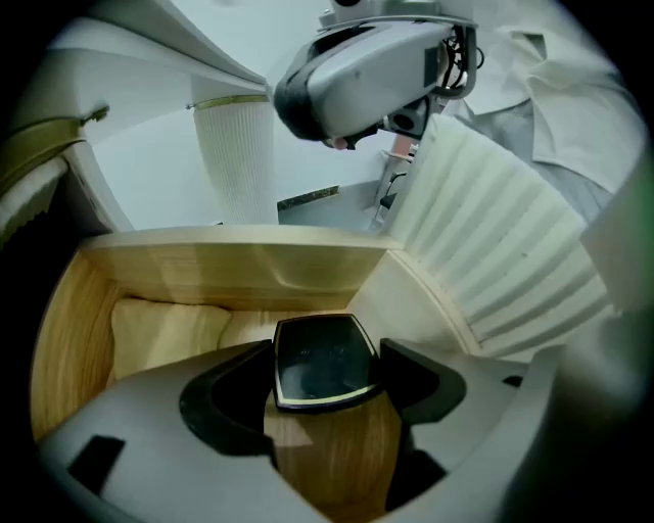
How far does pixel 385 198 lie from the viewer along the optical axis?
1039 millimetres

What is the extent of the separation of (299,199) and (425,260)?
1.140 metres

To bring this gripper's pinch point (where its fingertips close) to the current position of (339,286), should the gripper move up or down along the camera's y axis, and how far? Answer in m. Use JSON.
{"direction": "up", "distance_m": 0.037}

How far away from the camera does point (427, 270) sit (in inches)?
2.98

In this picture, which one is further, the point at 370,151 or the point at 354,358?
the point at 370,151

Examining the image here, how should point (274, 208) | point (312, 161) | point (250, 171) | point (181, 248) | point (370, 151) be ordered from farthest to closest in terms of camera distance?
1. point (370, 151)
2. point (312, 161)
3. point (274, 208)
4. point (250, 171)
5. point (181, 248)

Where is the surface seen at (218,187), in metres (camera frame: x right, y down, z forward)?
(-0.394, -0.281, 0.466)

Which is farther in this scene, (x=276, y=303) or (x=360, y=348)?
(x=276, y=303)

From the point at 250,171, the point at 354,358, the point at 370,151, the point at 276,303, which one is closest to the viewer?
the point at 354,358

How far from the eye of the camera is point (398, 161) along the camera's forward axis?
48.29 inches

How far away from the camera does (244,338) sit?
0.118m

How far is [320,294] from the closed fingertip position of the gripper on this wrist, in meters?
0.033

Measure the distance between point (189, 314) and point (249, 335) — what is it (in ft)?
0.193

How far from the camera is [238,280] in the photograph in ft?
0.302

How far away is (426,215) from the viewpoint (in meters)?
0.068

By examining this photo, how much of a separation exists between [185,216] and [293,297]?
1.005 m

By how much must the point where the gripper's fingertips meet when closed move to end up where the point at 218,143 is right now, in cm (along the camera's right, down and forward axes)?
(-34.4, -43.1, 24.1)

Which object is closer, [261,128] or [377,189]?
[261,128]

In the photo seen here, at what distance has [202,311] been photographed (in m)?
0.111

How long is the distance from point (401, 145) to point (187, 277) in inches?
71.66

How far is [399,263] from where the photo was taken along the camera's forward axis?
0.263ft

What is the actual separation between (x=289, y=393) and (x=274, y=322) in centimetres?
6.5

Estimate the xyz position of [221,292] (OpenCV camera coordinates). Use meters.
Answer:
(-0.079, 0.022, 0.103)

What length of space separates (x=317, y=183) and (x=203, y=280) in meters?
1.154

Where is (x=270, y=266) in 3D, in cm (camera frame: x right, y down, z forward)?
(-3.1, 0.1, 8.4)

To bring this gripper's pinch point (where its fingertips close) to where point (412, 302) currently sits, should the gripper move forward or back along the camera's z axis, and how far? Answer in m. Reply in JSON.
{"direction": "back", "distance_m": 0.032}

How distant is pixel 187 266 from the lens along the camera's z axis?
0.076 metres
